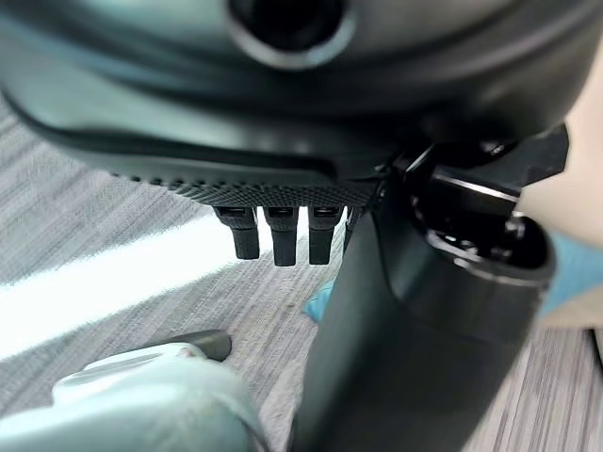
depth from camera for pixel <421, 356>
64 millimeters.
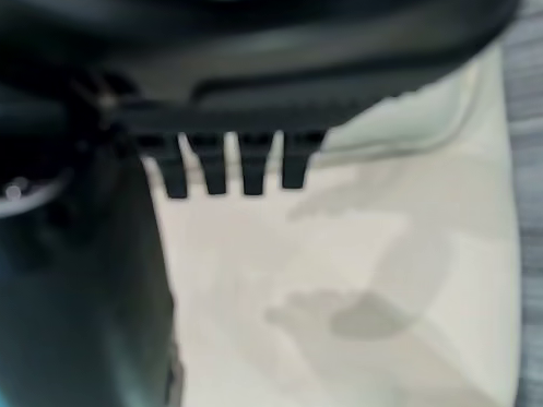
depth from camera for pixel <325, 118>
78 millimeters.
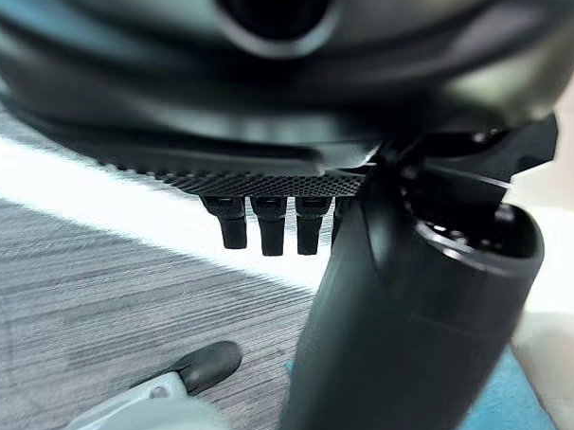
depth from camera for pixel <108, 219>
555 millimeters.
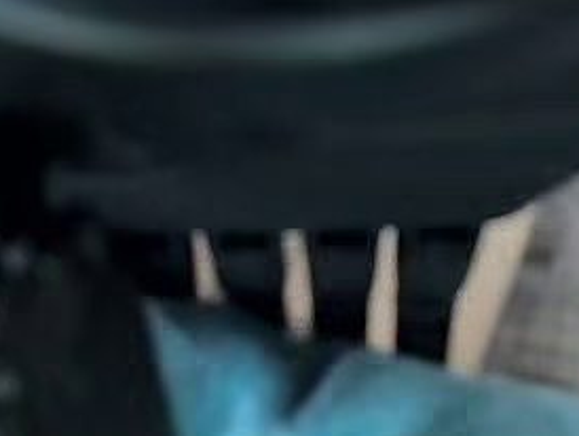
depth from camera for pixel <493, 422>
125 millimeters.
